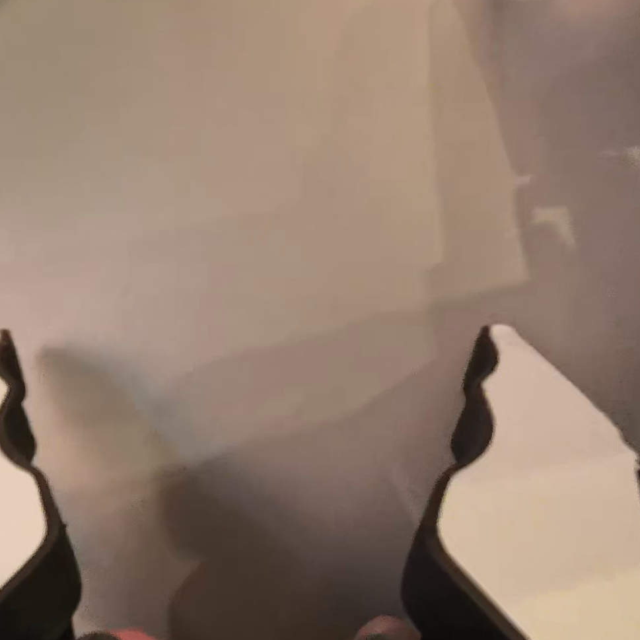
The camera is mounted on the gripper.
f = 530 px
Query: Of the spot at pixel 478,535 and the spot at pixel 13,148, which sits deeper in the scene?
Result: spot at pixel 13,148
Query: Camera distance of the spot at pixel 410,411, in cm? Digits only.
Result: 14.1
Query: How far away from the viewer does the spot at pixel 498,114 sit, in cm? Digits only.
Result: 15.7
Query: camera to the spot at pixel 43,576 distance pls
I need it in cm. Digits only.
Result: 6.0
Query: distance camera the spot at pixel 234,302
I need it in cm. Digits only.
Result: 14.3
Query: Estimate the distance between the camera and the spot at pixel 624,213. I need it in cm. Digits only.
Result: 15.4
